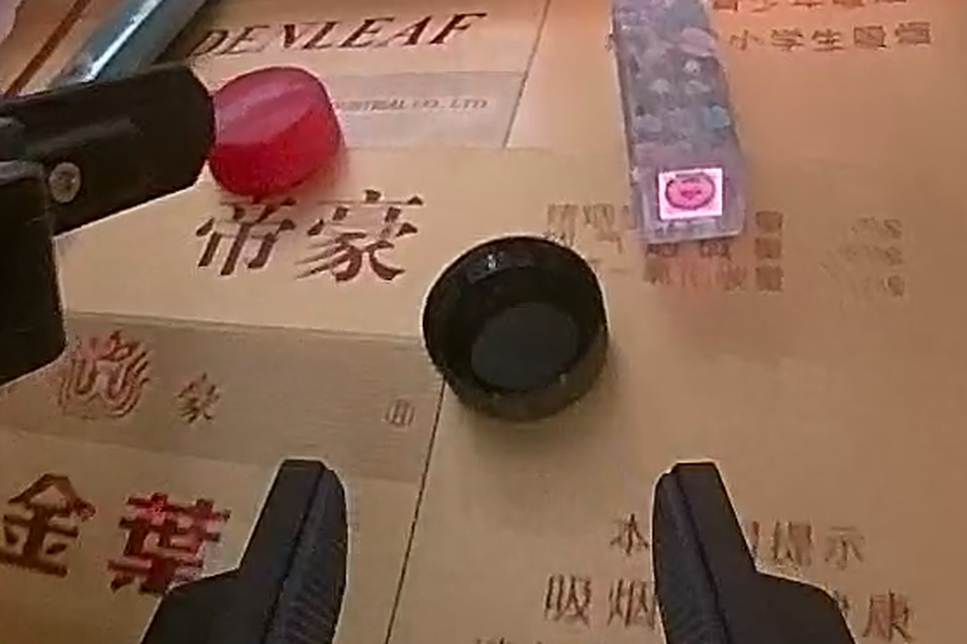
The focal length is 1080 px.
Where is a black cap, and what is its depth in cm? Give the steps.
Position in the image: (512, 322)
Opposite edges: (423, 328), (606, 328)
Span in pixels = 606 - 423 = 183 px
Physical span ≈ 3.1 cm
Depth = focal length * physical span / span in pixels = 1080 * 3.1 / 183 = 18.3 cm
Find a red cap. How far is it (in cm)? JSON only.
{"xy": [280, 133], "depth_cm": 21.8}
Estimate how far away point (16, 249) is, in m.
0.090
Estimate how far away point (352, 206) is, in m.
0.217
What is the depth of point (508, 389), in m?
0.177
